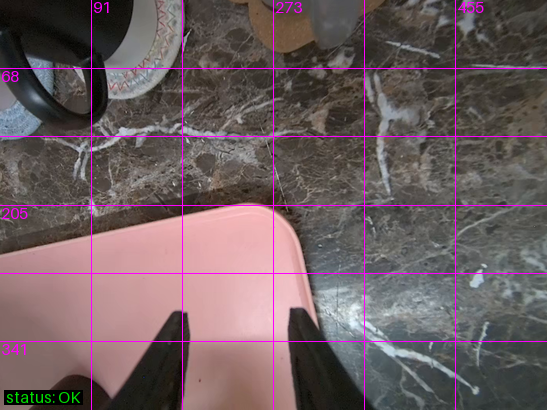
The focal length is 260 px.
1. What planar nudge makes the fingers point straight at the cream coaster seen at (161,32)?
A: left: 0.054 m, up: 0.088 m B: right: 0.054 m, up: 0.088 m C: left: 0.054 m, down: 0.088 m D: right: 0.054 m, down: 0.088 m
A
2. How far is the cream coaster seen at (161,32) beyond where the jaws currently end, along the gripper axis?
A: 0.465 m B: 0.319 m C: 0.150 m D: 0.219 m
C
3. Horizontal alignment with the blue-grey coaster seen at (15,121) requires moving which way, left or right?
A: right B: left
B
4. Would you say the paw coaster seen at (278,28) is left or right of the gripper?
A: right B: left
A
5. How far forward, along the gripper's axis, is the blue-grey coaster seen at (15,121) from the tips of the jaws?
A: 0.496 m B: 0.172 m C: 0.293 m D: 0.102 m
B
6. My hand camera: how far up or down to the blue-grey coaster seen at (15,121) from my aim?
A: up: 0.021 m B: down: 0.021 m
A
